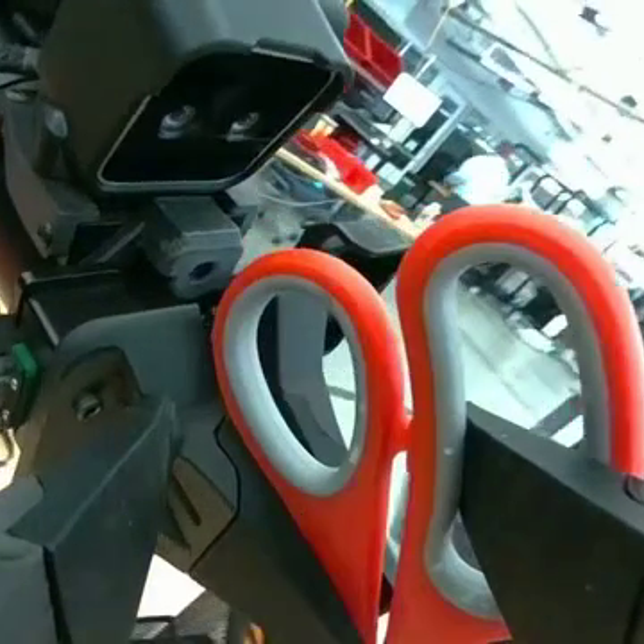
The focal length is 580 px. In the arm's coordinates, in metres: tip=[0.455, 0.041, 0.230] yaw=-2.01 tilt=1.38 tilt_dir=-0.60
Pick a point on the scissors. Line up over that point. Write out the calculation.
Scissors: at (444, 607)
Spot straight below the gripper: (301, 424)
Offset right in the picture ≈ 0.030 m
Offset up in the picture ≈ -0.024 m
Picture right, in the arm's axes = (cos(yaw), sin(yaw)) = (cos(-2.01), sin(-2.01)) = (-0.425, -0.905)
Picture up, in the arm's axes = (-sin(yaw), cos(yaw)) = (0.905, -0.425)
Move = offset right × picture right + offset up × picture up = 0.030 × (-0.425, -0.905) + (-0.024) × (0.905, -0.425) = (-0.034, -0.017) m
Goal = tip + move = (0.455, 0.041) + (-0.034, -0.017) = (0.421, 0.024) m
Distance to move = √((-0.034)² + (-0.017)²) = 0.038 m
Lined up before moving (within 0.02 m)? 0.038 ≥ 0.02, so no
